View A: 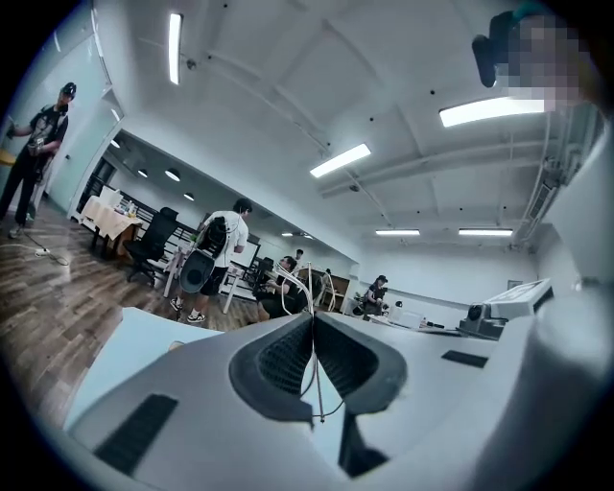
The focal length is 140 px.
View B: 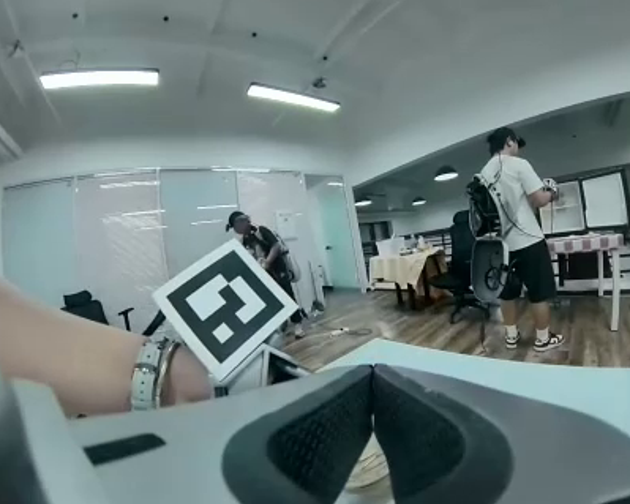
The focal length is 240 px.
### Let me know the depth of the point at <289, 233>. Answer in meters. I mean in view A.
around 5.73 m

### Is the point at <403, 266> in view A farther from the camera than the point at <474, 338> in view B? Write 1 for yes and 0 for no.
1

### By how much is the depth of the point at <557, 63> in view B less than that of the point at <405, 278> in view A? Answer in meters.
2.80 m

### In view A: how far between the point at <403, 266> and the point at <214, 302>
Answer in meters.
around 5.27 m

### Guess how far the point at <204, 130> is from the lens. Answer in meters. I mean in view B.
around 3.38 m

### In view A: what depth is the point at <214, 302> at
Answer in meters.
around 2.09 m

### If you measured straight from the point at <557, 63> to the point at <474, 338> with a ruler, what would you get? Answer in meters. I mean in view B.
around 3.24 m

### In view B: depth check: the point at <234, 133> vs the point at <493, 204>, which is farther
the point at <234, 133>

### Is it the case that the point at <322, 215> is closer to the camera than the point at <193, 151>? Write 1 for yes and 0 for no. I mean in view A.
0

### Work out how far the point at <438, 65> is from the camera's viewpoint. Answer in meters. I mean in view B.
around 2.65 m

